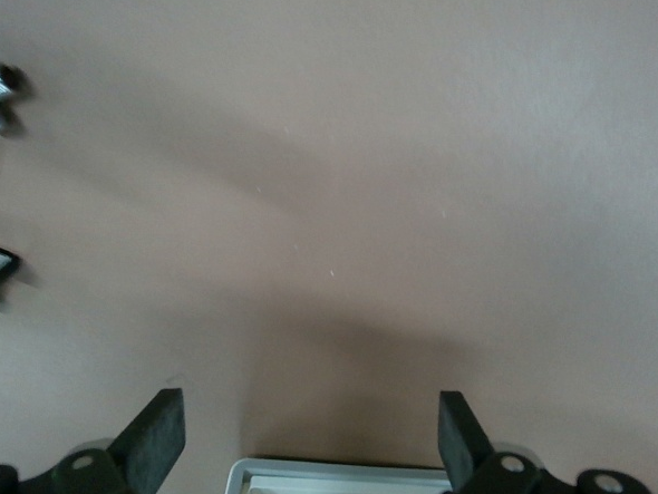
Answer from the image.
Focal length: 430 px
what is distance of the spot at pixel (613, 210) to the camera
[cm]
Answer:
30.7 cm or so.
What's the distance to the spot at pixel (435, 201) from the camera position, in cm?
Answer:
Maybe 31.0 cm.
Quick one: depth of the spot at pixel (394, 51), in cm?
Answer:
I'd say 26.9 cm.
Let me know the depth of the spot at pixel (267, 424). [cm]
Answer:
That's 41.4 cm.
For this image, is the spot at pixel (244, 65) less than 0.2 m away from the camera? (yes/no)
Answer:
No
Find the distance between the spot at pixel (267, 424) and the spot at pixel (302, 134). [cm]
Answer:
About 27.8 cm.
